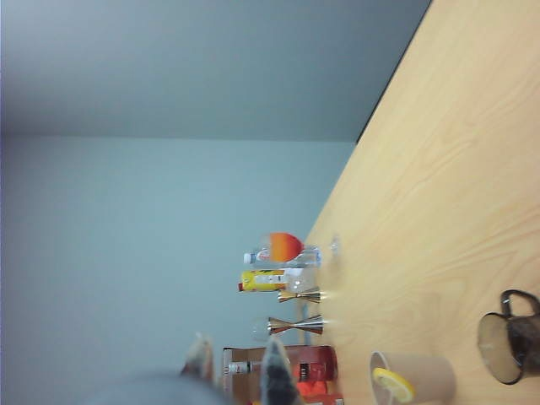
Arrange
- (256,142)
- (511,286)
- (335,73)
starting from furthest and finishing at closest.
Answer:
(256,142)
(335,73)
(511,286)

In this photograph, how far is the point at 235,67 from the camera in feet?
6.449

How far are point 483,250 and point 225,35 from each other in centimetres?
162.6

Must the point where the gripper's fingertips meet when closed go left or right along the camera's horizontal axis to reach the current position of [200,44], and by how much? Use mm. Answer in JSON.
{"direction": "left", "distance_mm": 340}

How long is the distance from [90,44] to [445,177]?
174.6cm

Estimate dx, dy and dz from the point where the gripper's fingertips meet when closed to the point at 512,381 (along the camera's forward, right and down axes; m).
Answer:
(0.236, 0.214, 0.119)

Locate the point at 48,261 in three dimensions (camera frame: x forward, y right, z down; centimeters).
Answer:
(202.9, -119.1, 31.9)

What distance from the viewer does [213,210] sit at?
233.1 cm

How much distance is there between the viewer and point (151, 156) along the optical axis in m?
2.425

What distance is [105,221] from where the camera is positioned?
7.160ft

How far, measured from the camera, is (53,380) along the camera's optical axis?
1789mm

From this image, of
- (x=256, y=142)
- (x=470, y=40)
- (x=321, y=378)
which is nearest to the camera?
(x=470, y=40)

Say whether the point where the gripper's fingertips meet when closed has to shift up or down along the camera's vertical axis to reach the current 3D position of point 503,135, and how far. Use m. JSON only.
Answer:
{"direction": "up", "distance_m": 0.107}

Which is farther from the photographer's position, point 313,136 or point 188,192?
point 313,136

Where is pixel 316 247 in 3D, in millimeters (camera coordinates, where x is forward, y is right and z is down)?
(1186, 130, 144)

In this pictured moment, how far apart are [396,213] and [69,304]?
1864 mm

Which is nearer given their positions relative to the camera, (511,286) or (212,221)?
(511,286)

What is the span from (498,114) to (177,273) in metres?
1.933

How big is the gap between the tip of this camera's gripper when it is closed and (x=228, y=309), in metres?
2.073

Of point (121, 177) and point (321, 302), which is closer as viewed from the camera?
point (321, 302)

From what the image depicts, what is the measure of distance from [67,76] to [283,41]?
1072mm

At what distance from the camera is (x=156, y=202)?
7.521 ft

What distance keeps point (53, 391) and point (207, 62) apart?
5.623ft

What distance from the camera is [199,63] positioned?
6.275 ft

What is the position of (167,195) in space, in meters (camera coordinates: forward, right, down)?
(2.325, -0.650, -0.036)

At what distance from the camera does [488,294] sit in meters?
0.436

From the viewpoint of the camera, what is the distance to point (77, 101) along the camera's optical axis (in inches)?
81.70
